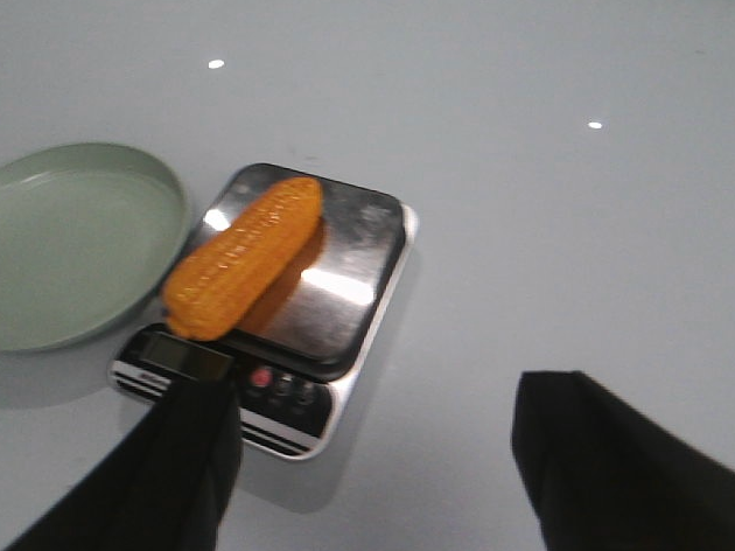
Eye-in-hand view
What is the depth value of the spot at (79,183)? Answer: around 18.8 in
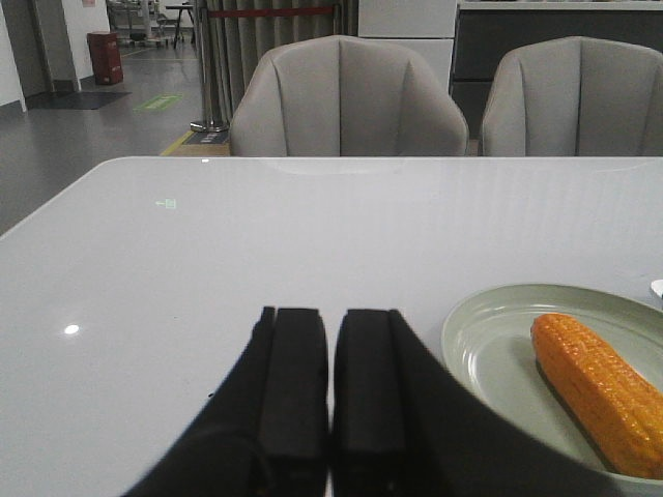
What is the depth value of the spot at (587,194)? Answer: around 27.9 in
